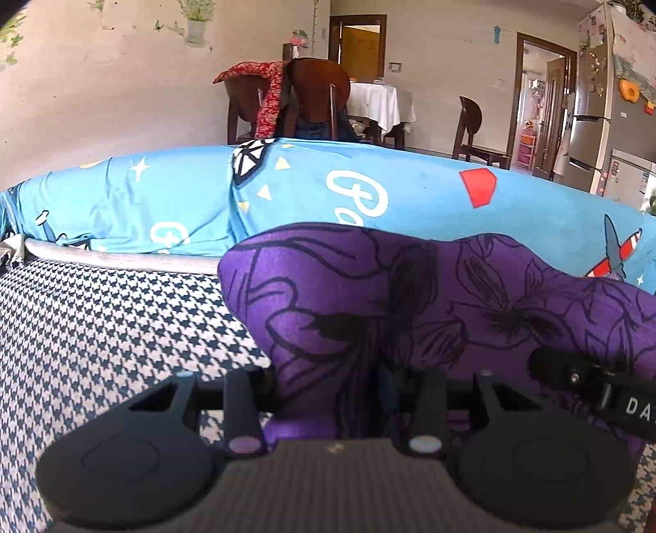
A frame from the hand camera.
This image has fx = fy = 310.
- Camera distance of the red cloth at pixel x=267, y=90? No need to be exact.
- That's 1296 millimeters.
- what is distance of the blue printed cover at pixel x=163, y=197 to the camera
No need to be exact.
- Approximately 414 millimeters.
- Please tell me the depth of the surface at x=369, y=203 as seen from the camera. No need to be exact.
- I'd estimate 395 millimeters.
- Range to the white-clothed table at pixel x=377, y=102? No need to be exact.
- Its depth is about 1572 millimeters.
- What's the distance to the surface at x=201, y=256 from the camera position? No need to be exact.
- It's 429 millimeters away.
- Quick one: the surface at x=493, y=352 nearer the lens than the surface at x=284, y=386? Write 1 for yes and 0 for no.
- 0
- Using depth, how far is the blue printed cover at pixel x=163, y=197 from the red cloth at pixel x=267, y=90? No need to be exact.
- They're about 1217 millimeters apart.
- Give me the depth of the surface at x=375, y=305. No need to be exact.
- Approximately 127 millimeters.
